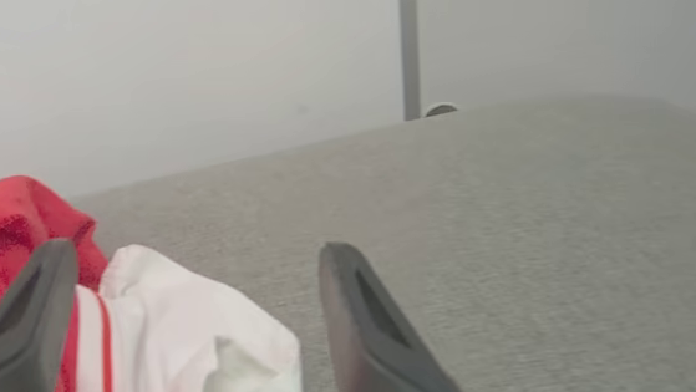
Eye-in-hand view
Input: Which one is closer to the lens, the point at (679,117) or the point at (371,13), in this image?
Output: The point at (679,117)
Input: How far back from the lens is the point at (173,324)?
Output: 249 mm
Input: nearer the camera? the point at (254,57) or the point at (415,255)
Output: The point at (415,255)
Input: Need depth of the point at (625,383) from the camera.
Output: 250 mm
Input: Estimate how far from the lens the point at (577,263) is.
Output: 307 mm
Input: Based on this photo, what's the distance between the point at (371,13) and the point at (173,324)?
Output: 410 mm
